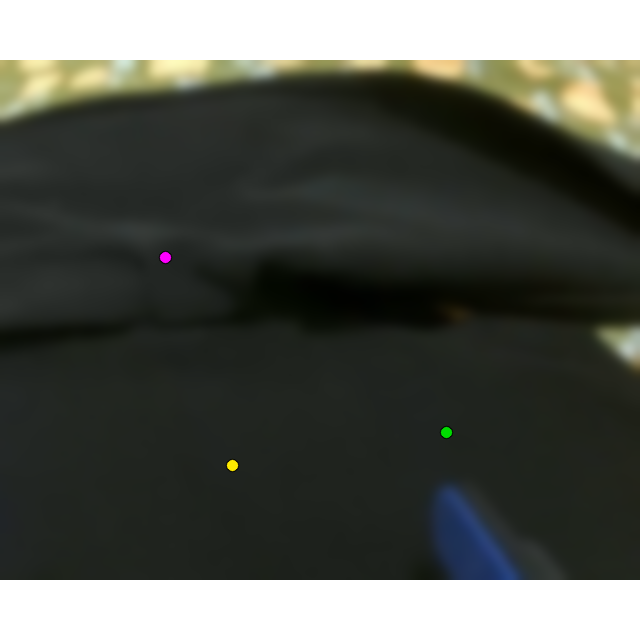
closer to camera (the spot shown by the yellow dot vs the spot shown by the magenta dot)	The spot shown by the yellow dot.
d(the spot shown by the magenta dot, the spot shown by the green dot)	11.3 cm.
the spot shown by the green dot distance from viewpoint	16.3 cm.
